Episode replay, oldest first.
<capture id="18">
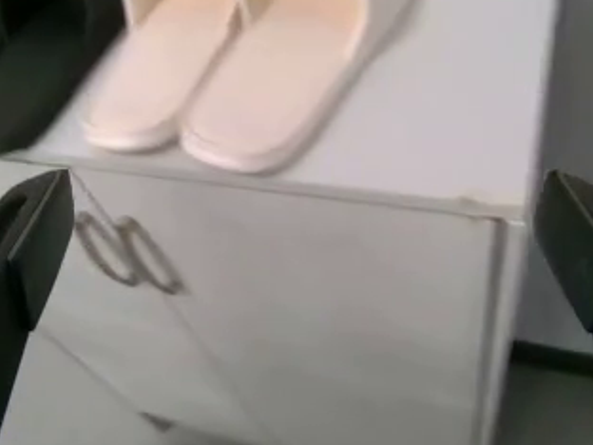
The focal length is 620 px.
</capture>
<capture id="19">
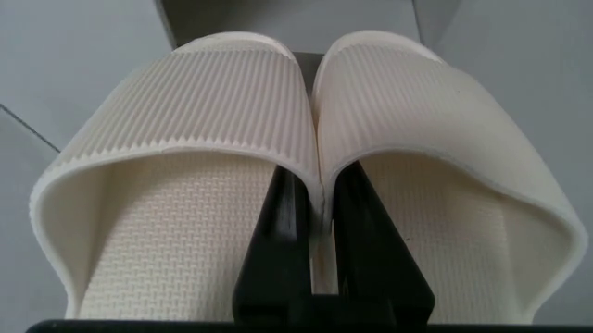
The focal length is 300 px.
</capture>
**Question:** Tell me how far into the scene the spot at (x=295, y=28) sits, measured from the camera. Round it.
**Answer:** 14 in or so.

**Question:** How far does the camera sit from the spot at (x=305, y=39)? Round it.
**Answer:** That's 14 in.

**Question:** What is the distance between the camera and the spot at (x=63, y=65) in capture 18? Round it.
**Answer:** I'd estimate 16 in.

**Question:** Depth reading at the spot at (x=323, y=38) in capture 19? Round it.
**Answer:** 14 in.

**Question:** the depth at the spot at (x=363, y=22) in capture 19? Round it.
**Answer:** 15 in from the camera.

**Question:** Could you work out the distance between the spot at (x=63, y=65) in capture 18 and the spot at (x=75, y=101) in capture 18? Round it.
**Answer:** It comes to 1 in.

